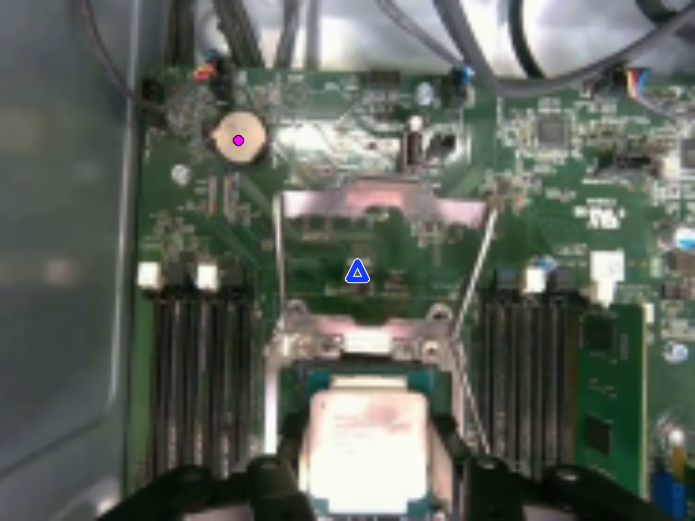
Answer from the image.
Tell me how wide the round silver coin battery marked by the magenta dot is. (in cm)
The real width of the round silver coin battery marked by the magenta dot is roughly 2.2 cm.

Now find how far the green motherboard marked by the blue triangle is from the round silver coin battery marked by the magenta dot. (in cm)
The real-world distance between the round silver coin battery marked by the magenta dot and the green motherboard marked by the blue triangle is approximately 6.7 cm.

